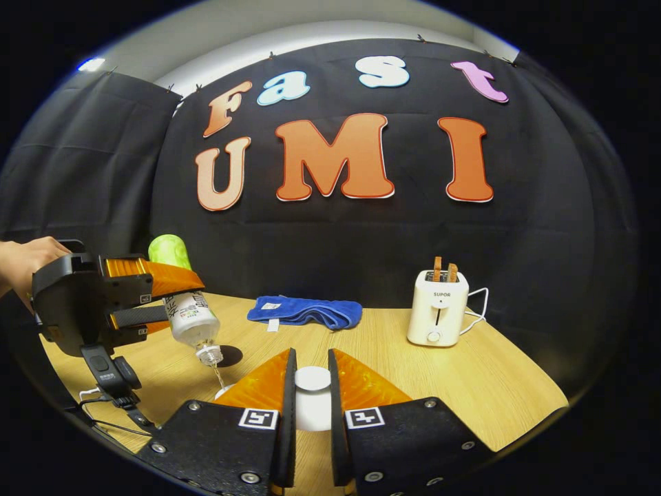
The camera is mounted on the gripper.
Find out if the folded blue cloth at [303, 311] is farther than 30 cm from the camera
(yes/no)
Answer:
yes
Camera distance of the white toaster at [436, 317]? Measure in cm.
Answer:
About 38.4 cm.
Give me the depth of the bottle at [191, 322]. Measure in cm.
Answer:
It's 20.1 cm away.
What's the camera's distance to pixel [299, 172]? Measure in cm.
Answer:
About 63.1 cm.
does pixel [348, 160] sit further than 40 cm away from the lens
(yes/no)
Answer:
yes
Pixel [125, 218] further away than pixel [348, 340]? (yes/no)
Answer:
yes
